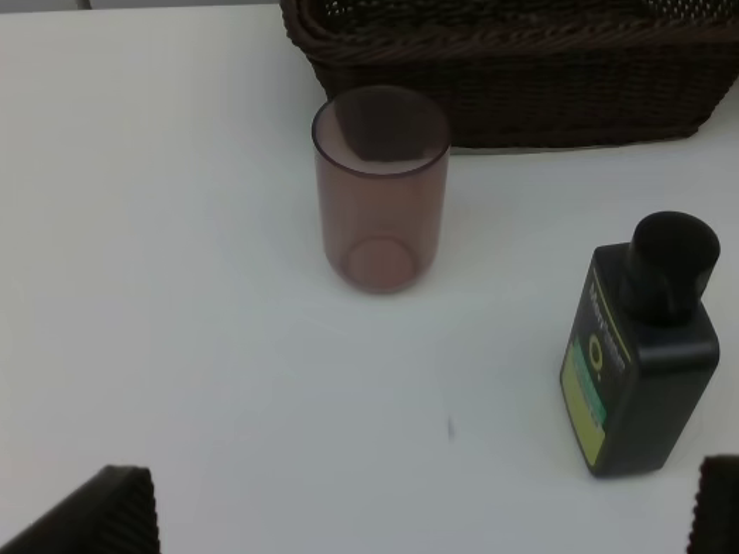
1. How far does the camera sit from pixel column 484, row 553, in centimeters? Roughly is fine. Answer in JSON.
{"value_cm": 38}
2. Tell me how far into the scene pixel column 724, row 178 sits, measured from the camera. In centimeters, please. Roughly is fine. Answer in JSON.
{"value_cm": 54}
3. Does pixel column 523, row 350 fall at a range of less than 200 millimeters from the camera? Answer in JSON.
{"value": false}
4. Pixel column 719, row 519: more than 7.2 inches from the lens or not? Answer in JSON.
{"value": false}
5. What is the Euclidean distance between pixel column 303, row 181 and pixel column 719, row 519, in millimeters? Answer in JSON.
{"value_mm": 437}
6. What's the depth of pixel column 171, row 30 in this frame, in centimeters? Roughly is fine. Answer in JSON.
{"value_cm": 63}
